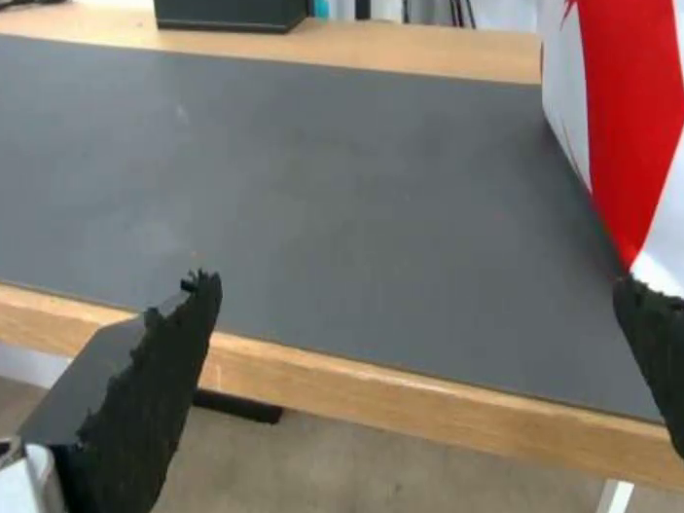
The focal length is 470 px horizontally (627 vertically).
* **nearer of pixel column 502, row 206 and pixel column 660, row 511:** pixel column 502, row 206
* **pixel column 161, row 190 vs pixel column 315, row 58 closest:** pixel column 161, row 190
* **lens-to-mat at column 300, row 184 distance:** 374mm
* **range to pixel column 245, row 456:** 1236mm
* **closest to lens, pixel column 449, row 156 or pixel column 415, row 219:** pixel column 415, row 219
* **distance between pixel column 660, row 511 and the mat at column 300, row 184:** 1191mm
